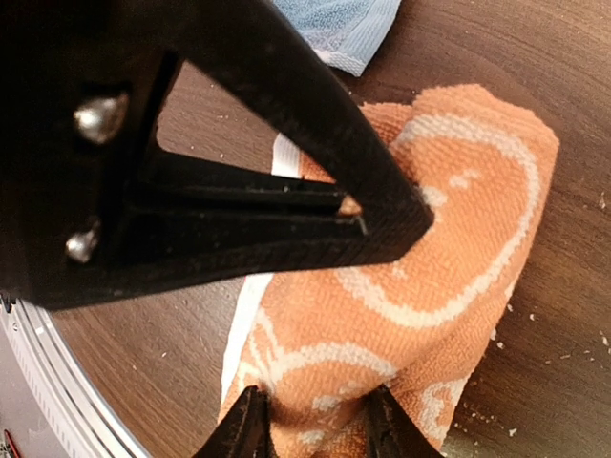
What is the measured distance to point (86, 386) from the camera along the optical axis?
19.4 centimetres

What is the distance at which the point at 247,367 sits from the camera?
0.089 metres

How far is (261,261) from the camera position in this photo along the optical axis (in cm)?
5.7

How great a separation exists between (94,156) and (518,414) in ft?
0.475

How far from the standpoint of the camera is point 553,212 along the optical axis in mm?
96

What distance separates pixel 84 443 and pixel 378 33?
14.40 inches

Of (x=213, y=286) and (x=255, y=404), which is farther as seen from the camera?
(x=213, y=286)

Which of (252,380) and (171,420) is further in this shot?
(171,420)

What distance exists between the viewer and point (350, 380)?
0.072m

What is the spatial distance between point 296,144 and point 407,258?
40 mm

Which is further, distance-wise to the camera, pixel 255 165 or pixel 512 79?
pixel 255 165

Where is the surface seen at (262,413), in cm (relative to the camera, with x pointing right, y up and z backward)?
(-1.4, -5.3, -8.1)

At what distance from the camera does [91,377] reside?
191mm

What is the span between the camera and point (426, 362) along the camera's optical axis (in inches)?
3.20

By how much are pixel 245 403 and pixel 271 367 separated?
14 millimetres

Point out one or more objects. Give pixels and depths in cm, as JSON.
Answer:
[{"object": "light blue towel", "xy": [334, 24], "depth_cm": 13.3}]

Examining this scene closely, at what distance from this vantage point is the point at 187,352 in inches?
6.01

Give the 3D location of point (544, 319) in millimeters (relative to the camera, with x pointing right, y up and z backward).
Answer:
(85, -34, -93)
